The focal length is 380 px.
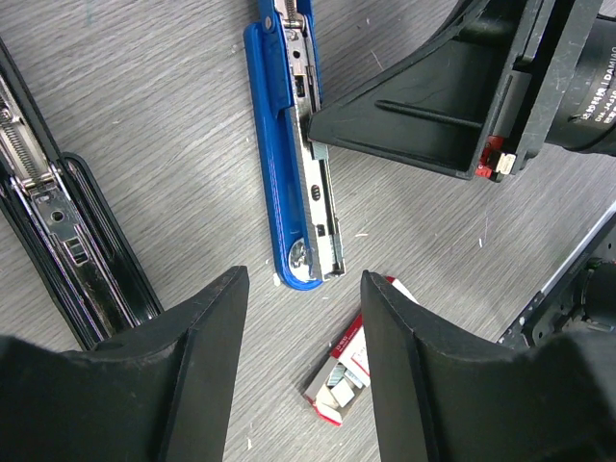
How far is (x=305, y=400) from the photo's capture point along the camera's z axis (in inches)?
9.83

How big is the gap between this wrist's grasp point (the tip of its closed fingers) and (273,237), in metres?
0.076

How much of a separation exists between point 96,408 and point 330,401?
0.732ft

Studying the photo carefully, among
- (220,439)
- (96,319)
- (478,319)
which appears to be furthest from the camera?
(478,319)

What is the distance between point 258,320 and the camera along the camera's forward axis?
0.227 meters

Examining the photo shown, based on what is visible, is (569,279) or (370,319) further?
(569,279)

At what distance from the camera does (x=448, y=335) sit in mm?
82

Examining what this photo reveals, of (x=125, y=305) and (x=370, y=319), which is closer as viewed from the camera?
(x=370, y=319)

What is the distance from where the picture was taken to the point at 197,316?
0.305 ft

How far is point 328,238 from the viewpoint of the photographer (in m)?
0.208

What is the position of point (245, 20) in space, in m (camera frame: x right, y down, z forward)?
(-0.034, -0.114, 0.202)

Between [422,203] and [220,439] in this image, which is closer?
[220,439]

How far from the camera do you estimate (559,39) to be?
0.473ft

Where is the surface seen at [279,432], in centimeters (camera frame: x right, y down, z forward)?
(-1.9, 13.0, 24.3)

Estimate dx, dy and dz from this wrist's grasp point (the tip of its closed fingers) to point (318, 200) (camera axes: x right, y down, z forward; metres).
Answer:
(0.008, -0.034, 0.055)

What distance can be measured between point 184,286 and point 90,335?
54mm

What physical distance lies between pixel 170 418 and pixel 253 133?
17.1 cm

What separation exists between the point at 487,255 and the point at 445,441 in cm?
28.9

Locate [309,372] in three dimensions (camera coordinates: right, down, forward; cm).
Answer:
(0.1, 9.2, 24.9)

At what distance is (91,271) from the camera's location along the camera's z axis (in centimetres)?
15.4

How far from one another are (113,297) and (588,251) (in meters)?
0.444

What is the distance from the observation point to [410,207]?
0.900 feet

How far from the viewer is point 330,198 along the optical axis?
207 mm

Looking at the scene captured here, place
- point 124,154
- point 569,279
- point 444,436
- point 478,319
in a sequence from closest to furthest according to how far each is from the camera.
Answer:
1. point 444,436
2. point 124,154
3. point 478,319
4. point 569,279

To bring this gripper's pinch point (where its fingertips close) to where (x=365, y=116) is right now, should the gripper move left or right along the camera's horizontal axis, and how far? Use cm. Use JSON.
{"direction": "right", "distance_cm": 3.0}

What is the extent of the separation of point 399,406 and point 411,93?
0.457 ft

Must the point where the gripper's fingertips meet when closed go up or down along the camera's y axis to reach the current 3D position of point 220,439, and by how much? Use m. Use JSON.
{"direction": "down", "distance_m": 0.041}
